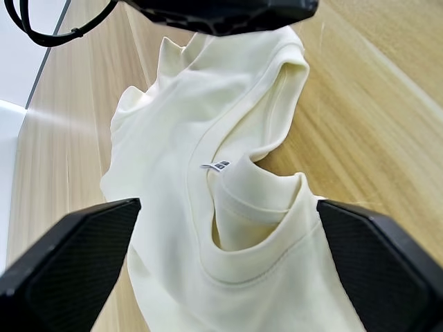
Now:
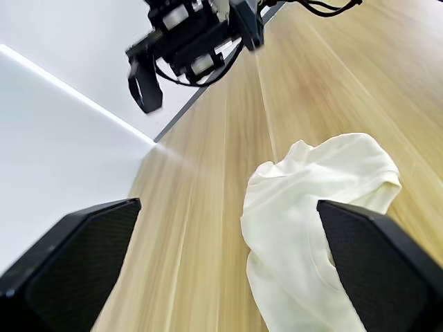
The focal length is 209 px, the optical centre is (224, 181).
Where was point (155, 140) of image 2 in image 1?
[26, 107]
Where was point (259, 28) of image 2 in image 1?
moved
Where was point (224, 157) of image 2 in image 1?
[92, 101]
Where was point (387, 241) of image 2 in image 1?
on the gripper
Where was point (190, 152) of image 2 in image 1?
[58, 108]
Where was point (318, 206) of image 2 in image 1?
on the gripper
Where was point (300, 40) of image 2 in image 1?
out of view
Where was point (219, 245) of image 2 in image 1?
hidden
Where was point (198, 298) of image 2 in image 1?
hidden
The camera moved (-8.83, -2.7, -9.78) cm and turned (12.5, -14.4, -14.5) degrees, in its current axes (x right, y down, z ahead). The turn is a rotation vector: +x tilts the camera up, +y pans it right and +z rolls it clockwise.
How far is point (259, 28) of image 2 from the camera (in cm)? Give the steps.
Same point in image 1: it moved, so can't triangulate
Depth ~ 14.5 cm
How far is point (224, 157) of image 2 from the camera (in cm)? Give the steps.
Same point in image 1: (92, 101)
Lens distortion: small
With the camera's turn undone = (92, 101) rotated by (-12.5, 14.4, 14.5) degrees = (176, 136)
Parallax in x = 176 - 224 = -48 px
Pixels from centre = 176 - 224 = -48 px
Depth = (focal length * move right - pixels from centre * move ahead) / parallax = (209 * (-8.83) - (-48) * (-9.78)) / (-48) = (-1845.47 - 469.44) / (-48) = -2314.91 / (-48) = 48.2 cm
